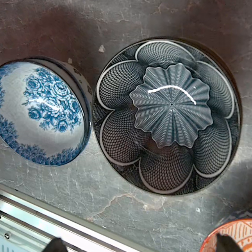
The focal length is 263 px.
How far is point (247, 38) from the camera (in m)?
0.26
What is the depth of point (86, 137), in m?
0.29
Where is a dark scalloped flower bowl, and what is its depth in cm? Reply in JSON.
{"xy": [168, 115], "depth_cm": 24.1}
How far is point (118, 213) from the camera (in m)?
0.36
